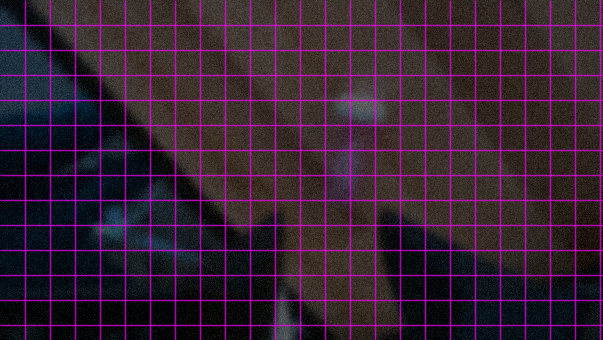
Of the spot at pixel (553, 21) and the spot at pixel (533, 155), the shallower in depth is the spot at pixel (553, 21).
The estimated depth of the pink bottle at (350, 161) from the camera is 0.19 m.
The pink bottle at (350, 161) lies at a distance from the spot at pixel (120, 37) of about 0.18 m.
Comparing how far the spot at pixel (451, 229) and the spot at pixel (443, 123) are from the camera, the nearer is the spot at pixel (443, 123).
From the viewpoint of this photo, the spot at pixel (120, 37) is 0.21 m away.
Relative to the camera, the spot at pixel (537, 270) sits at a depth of 0.20 m.
